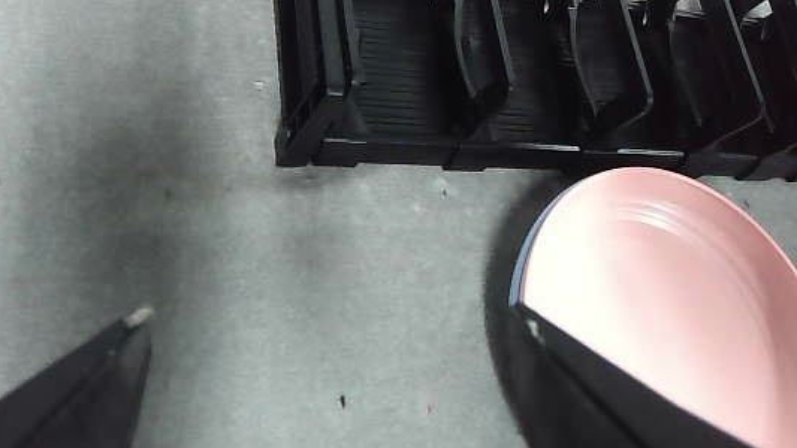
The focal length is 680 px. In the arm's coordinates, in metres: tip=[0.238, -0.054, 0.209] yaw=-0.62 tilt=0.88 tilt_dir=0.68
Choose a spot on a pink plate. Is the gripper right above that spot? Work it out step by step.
Pink plate: pixel (678, 299)
Where the gripper would land: (197, 439)
Offset right in the picture ≈ 0.253 m
Offset up in the picture ≈ 0.076 m
Picture right, in the arm's axes = (cos(yaw), sin(yaw)) = (cos(-0.62), sin(-0.62)) = (0.814, -0.581)
Picture up, in the arm's axes = (-sin(yaw), cos(yaw)) = (0.581, 0.814)
Move = offset right · picture right + offset up · picture up = 0.253 · (0.814, -0.581) + 0.076 · (0.581, 0.814) = (0.250, -0.085) m
New position = tip + move = (0.238, -0.054) + (0.250, -0.085) = (0.488, -0.139) m
Length of the move = √(0.250² + (-0.085)²) = 0.264 m
Lined up (within 0.02 m)? 0.264 ≥ 0.02, so no
